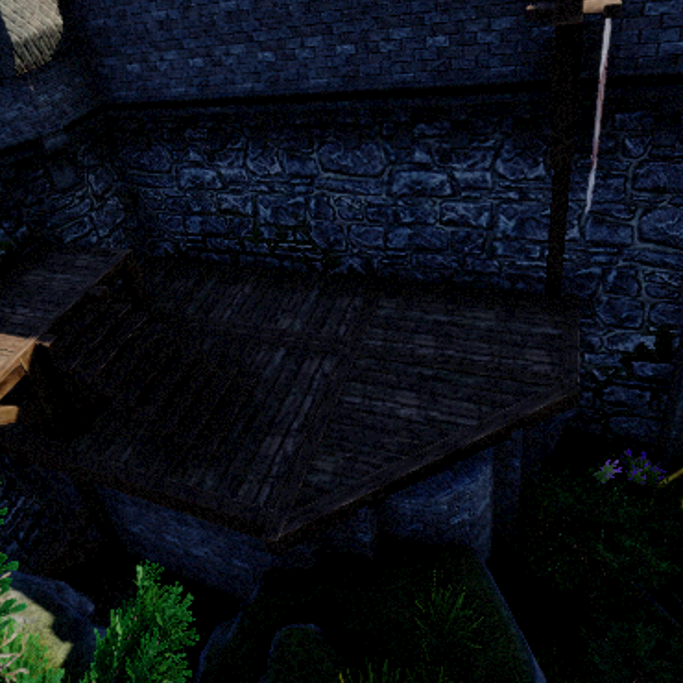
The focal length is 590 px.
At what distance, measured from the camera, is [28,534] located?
1206 centimetres

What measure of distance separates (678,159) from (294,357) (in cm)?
716

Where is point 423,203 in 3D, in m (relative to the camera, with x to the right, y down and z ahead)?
(1.55, -2.76, 11.69)

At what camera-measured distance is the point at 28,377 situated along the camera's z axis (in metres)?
9.39

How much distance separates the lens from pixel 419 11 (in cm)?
884

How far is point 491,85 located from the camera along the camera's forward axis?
933cm

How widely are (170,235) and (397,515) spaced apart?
8.60 m

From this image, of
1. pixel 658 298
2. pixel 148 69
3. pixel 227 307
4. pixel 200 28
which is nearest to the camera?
pixel 200 28

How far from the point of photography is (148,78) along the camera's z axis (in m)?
10.9

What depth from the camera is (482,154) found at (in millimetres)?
10674

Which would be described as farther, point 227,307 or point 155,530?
point 227,307

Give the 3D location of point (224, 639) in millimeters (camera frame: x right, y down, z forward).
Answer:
(-1956, 4616, 10098)

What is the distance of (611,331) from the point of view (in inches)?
491

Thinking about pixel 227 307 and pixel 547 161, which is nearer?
pixel 547 161

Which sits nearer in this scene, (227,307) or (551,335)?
(551,335)

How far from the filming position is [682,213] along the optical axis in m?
10.5

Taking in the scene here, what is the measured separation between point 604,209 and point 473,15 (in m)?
4.16

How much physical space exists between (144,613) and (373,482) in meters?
5.28

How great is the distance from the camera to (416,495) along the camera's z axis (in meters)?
9.55

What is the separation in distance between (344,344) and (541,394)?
136 inches

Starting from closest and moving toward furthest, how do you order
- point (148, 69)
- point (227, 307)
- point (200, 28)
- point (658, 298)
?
point (200, 28), point (148, 69), point (658, 298), point (227, 307)

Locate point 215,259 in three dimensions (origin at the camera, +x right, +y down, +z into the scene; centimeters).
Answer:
(-320, -210, 1439)

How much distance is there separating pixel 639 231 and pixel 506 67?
3845 millimetres
